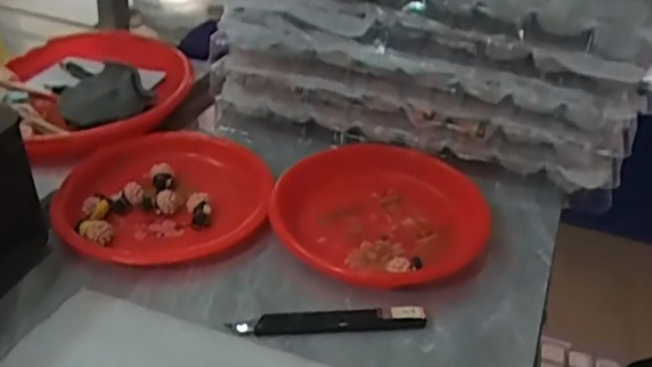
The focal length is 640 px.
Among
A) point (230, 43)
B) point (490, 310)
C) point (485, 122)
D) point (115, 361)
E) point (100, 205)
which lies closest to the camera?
point (115, 361)

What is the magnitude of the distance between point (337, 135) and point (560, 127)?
21.8 centimetres

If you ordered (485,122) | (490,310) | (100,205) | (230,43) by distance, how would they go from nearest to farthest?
(490,310) → (100,205) → (485,122) → (230,43)

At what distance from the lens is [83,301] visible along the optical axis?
0.470 meters

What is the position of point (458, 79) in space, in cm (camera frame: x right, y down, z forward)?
(12.4, -9.7, 59.7)

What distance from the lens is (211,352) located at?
1.412 ft

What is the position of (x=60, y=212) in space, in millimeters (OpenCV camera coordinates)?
(-220, 24, 531)

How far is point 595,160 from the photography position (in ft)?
1.885

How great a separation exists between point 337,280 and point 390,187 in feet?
0.460

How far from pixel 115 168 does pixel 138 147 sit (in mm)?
38

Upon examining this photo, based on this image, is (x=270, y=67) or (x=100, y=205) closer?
(x=100, y=205)

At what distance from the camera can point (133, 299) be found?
47.3 centimetres

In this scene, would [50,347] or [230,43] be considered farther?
[230,43]

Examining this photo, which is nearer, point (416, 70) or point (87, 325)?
point (87, 325)

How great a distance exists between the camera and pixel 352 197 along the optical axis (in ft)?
1.910

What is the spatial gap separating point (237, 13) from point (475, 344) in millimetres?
402

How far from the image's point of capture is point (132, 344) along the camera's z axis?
436mm

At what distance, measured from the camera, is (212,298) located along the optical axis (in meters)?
0.480

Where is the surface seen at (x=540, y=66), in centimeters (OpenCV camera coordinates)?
(18.9, -10.3, 56.4)

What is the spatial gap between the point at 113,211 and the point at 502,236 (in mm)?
336

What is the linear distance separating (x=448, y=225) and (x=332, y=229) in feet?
0.327

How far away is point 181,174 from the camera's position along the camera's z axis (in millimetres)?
602

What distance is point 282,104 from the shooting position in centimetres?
66.7
